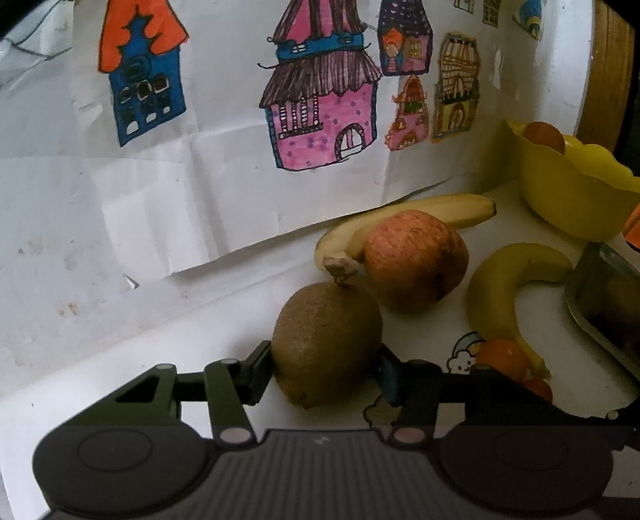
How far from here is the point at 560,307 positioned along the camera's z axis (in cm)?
19.7

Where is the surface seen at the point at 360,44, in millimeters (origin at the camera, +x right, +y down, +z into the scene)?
(23, -140, 136)

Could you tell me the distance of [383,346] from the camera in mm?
142

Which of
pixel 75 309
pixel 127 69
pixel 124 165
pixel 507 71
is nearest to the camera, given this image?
pixel 127 69

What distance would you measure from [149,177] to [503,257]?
0.238 metres

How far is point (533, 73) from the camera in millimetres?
261

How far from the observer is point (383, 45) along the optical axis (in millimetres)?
142

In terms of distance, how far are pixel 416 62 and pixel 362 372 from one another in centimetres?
20.4

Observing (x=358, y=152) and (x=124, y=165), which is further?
(x=358, y=152)

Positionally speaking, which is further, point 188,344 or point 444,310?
point 444,310

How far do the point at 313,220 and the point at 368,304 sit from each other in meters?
0.081

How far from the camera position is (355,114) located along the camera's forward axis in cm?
16.7

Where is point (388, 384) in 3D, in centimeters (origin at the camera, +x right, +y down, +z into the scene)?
(2.7, 4.4, 11.4)

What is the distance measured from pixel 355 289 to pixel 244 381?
71 mm

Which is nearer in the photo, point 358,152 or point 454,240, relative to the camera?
point 454,240

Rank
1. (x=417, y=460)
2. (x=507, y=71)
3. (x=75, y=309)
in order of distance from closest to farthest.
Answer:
(x=417, y=460) → (x=75, y=309) → (x=507, y=71)

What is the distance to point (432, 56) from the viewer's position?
0.546 feet

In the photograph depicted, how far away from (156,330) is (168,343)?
1.5 centimetres

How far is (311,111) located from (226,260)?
4.22 inches

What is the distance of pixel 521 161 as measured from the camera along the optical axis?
27.8 cm

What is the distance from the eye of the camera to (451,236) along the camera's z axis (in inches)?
6.33

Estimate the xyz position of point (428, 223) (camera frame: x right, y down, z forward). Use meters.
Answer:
(0.062, -0.032, 0.164)

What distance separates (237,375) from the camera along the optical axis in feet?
0.327
